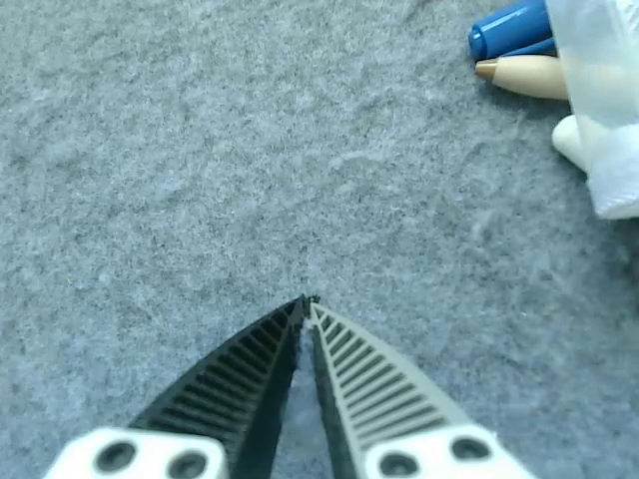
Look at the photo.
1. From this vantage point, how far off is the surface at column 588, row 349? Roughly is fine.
Close to 12cm.
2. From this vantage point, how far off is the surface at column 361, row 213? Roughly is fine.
Close to 14cm.
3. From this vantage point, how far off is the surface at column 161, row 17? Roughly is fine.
Close to 17cm.
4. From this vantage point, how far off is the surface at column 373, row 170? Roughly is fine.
Close to 14cm.
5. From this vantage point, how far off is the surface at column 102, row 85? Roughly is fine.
Close to 17cm.
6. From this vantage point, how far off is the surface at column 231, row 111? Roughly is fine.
Close to 16cm.
